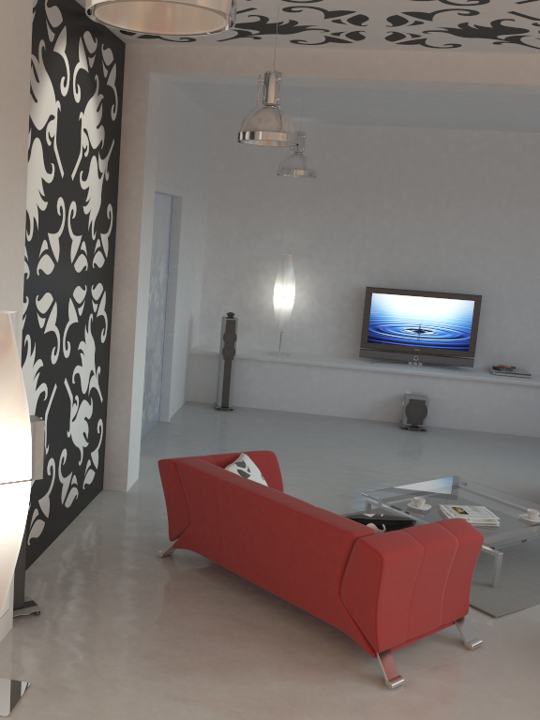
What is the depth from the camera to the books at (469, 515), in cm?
583.8
